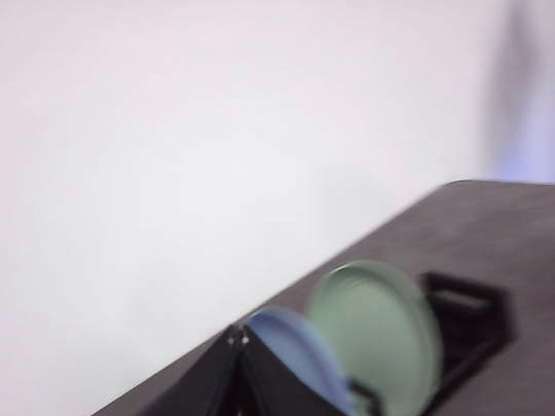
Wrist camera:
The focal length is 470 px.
Operator: Which horizontal direction in the frame leads the green plate near (372, 315) to the blue plate near (286, 333)?
A) right
B) left
Robot: B
Operator: Is the green plate near (372, 315) narrow enough to fit between the fingers when they open to 20 inches?
A) Yes
B) No
Robot: A
